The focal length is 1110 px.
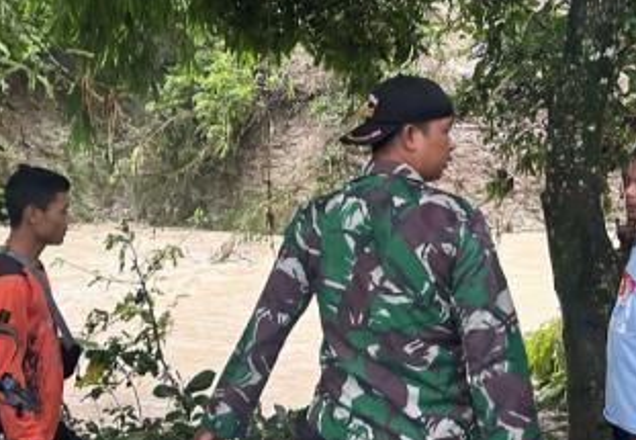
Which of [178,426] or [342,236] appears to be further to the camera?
[178,426]

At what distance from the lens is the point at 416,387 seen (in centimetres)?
264

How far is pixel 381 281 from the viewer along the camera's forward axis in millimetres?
2631

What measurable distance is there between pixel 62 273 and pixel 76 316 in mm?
2339

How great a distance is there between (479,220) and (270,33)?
9.69 ft

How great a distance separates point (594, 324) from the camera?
434cm

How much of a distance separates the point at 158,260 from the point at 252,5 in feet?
4.50

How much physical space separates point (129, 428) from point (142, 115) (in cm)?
1278

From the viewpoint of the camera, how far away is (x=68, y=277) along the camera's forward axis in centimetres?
1412

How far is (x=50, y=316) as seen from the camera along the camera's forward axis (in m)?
3.23

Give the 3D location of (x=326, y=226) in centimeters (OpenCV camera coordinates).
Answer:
(2, 2, 272)

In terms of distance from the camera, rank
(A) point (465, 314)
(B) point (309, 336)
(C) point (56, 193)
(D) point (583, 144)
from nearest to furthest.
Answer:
(A) point (465, 314) < (C) point (56, 193) < (D) point (583, 144) < (B) point (309, 336)

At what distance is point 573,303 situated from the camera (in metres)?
4.37

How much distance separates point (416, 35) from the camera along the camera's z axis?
18.6 ft

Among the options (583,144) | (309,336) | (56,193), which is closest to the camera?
(56,193)

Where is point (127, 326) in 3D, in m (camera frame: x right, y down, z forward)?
(-1.88, 1.05, 10.96)

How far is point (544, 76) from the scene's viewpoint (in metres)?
5.16

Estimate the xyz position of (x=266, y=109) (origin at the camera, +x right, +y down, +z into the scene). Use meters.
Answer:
(-0.81, -1.76, 17.67)

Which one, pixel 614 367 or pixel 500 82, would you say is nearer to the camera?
pixel 614 367

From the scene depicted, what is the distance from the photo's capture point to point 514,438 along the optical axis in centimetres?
256

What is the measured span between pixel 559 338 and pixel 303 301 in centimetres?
518

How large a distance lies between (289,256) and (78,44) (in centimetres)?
210

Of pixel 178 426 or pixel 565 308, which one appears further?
pixel 178 426
